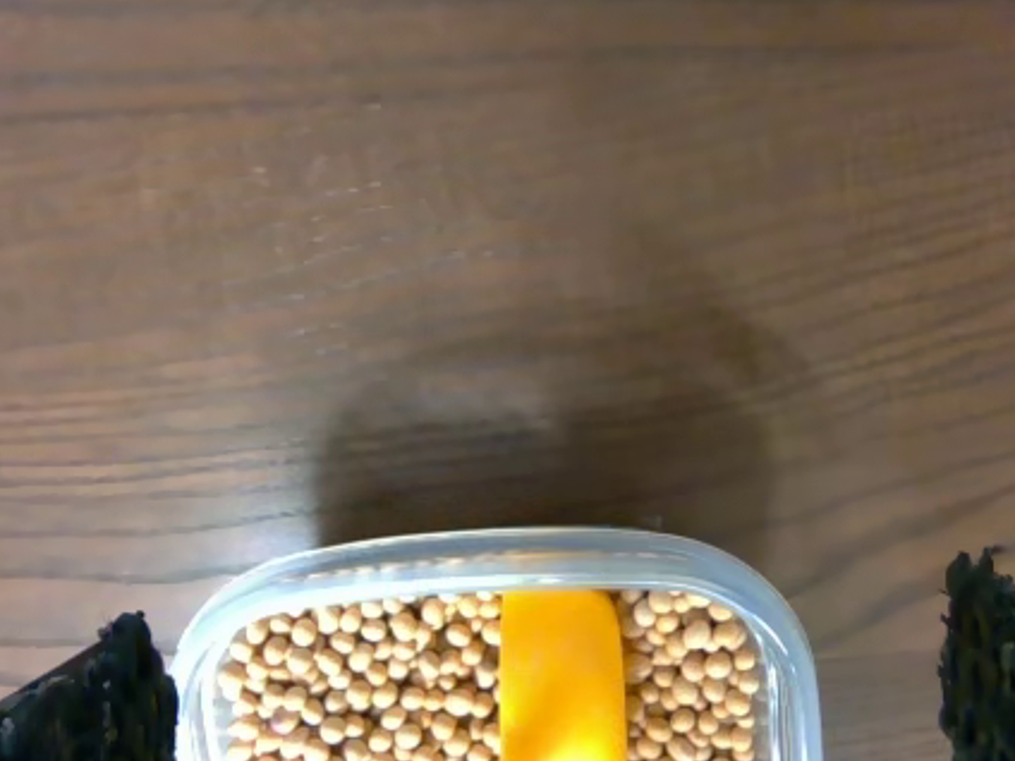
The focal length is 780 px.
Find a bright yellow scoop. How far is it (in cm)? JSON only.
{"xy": [563, 654], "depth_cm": 18.8}
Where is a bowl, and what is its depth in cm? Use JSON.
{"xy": [599, 558], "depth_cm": 18.4}
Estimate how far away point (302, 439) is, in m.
0.252
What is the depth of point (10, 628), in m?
0.265
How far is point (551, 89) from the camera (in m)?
0.233
